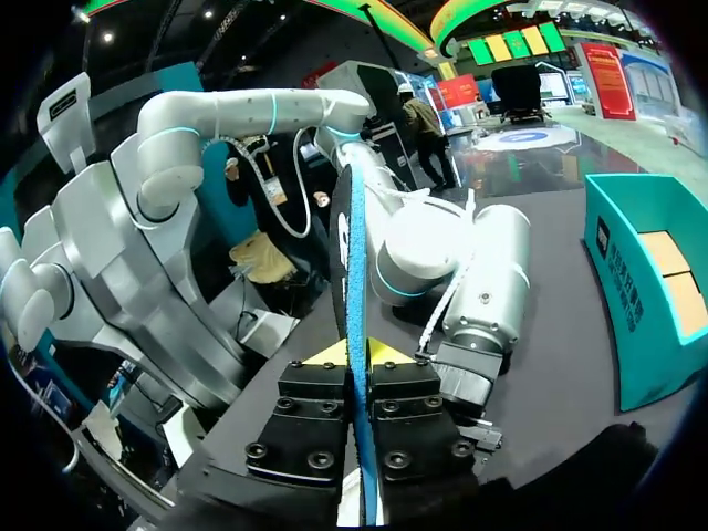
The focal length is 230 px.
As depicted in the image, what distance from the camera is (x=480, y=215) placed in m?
0.291

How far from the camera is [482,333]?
205 mm

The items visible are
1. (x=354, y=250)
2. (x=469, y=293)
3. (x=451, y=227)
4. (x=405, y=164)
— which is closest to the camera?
(x=354, y=250)

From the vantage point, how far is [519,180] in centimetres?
252.9

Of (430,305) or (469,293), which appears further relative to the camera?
(430,305)

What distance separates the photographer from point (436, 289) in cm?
43.4

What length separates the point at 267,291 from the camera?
1.807 metres

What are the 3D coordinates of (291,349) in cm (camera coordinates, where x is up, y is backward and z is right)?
(-19.8, -45.0, -14.2)

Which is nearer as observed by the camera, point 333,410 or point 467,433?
point 333,410

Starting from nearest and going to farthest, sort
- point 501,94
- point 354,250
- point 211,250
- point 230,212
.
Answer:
point 354,250 → point 211,250 → point 230,212 → point 501,94

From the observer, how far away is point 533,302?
0.298m

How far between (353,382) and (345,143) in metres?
0.482

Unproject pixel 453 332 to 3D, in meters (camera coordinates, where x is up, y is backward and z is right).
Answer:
(-0.087, -0.238, 0.105)

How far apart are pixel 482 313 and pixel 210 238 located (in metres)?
1.049

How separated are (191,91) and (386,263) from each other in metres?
2.795

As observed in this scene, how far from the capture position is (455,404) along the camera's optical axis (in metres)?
0.141

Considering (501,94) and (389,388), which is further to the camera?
(501,94)

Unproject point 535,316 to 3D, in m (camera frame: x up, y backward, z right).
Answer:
(-0.096, -0.276, 0.272)

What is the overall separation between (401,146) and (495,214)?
2.455m

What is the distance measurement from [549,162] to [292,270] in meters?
4.016

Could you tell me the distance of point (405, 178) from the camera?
8.108 ft

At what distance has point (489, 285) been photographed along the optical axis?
0.727 feet

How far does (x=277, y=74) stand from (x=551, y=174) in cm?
736.1
